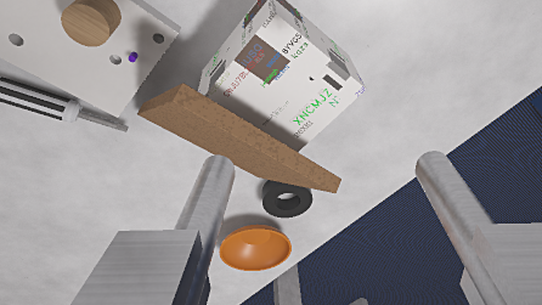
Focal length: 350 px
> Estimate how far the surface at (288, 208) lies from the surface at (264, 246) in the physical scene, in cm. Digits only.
10
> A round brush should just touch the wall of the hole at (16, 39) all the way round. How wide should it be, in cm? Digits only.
1
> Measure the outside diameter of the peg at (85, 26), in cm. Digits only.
3
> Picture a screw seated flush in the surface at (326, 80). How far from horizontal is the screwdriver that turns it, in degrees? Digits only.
90
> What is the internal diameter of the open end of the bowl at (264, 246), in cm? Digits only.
9
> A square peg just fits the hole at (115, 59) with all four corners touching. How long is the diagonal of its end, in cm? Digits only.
1
